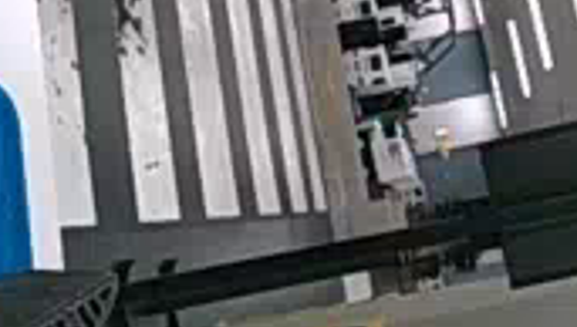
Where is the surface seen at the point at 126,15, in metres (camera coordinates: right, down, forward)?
(-0.623, -0.581, 2.886)

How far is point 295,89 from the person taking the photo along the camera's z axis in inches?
237.58

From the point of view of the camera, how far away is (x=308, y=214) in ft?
18.540

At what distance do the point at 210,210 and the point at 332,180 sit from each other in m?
3.504

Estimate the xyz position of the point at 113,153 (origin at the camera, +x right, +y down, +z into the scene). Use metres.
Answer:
(-0.581, -0.042, 2.564)

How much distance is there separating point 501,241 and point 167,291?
0.732m

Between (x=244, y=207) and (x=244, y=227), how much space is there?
125 millimetres

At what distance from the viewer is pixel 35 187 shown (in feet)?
1.992

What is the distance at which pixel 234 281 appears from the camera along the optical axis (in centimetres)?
162.8

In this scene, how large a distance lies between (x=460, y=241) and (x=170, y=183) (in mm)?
1694

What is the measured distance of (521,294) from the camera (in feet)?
7.431

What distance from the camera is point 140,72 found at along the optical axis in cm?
292.1

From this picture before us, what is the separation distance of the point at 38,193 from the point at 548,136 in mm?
1304

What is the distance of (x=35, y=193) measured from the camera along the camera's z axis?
60.6cm

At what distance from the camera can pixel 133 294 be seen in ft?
5.526

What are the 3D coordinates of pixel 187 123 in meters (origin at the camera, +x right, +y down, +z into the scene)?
(-0.443, -0.188, 3.354)

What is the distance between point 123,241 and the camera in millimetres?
2537
